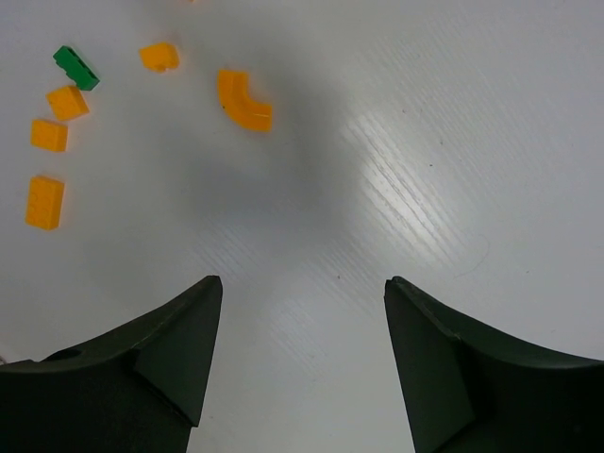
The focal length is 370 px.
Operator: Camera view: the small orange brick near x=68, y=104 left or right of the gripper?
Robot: Left.
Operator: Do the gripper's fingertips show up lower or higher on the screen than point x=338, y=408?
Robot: Higher.
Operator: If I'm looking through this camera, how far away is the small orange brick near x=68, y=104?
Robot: 8.6 inches.
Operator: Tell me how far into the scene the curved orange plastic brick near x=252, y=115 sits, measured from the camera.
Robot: 8.6 inches.
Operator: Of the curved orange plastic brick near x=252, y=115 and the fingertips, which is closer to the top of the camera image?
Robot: The curved orange plastic brick near x=252, y=115.
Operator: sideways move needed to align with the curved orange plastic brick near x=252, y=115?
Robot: Left by 1.2 inches.
